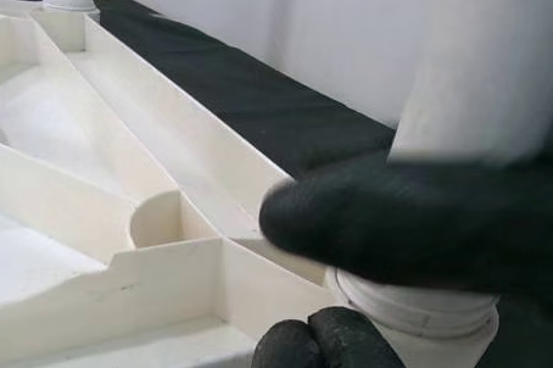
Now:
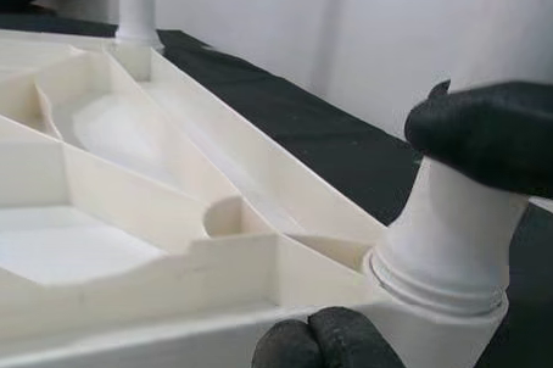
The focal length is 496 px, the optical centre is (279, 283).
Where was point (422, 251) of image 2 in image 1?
hidden
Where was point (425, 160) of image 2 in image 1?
moved
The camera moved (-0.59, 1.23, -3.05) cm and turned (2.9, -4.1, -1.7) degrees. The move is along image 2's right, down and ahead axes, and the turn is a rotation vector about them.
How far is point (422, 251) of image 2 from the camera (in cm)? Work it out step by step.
Same point in image 1: hidden, so can't triangulate
Depth ≈ 15.7 cm
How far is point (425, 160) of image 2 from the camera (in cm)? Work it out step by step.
Same point in image 1: it moved, so can't triangulate
Depth ≈ 15.3 cm
